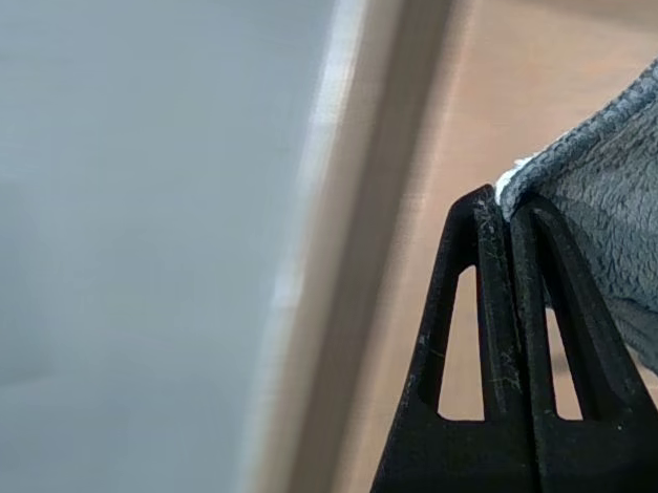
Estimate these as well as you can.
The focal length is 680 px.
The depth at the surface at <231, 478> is 0.456 m.
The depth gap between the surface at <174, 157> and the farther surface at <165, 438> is 0.069 m.
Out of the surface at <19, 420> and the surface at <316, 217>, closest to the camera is the surface at <19, 420>.
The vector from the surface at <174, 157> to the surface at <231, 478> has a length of 0.225 m.
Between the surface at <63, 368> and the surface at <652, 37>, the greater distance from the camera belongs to the surface at <63, 368>.
